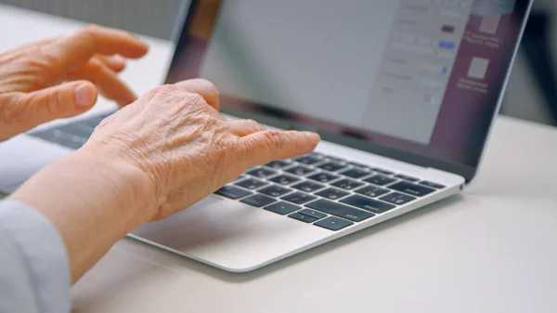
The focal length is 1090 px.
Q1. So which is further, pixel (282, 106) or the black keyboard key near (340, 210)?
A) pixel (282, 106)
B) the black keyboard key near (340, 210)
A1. A)

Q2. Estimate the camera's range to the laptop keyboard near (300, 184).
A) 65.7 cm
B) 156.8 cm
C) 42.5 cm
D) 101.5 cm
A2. A)

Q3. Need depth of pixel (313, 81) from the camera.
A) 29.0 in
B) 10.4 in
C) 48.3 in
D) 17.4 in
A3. A)

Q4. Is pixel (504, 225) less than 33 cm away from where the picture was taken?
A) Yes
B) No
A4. B)

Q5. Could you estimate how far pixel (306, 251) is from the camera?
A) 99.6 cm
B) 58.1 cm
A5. B)

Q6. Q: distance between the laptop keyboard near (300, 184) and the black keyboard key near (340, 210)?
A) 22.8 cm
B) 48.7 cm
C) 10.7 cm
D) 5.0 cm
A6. D)

